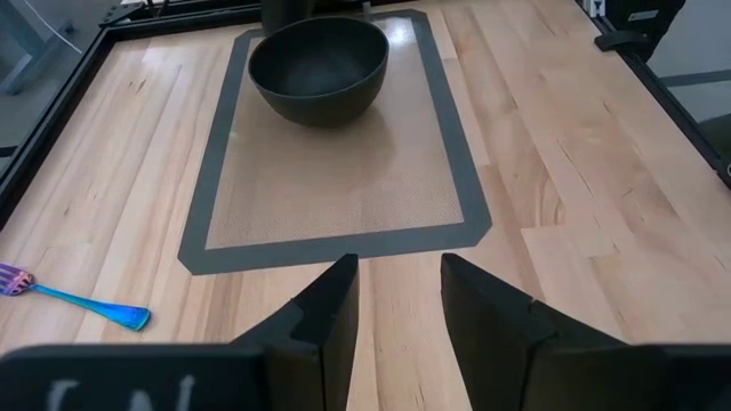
Distance from the jaw tips to the bowl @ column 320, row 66 along the approach axis?
=> 0.389 meters from the fingertips.
Should the TCP slide left or right to align with the bowl?
=> I'd say left.
